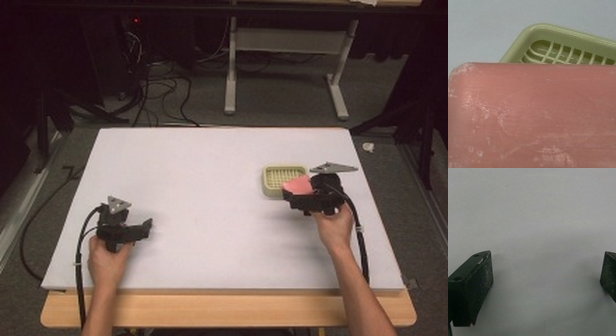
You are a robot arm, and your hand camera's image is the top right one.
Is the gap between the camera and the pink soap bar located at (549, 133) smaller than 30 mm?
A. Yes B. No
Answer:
B
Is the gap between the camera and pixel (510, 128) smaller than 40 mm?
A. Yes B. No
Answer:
B
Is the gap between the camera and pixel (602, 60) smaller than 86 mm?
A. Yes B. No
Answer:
B
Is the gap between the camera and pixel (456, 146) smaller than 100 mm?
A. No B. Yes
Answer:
B
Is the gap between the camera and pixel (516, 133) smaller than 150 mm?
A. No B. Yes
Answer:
B
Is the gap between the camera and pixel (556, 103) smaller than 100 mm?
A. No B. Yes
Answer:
B
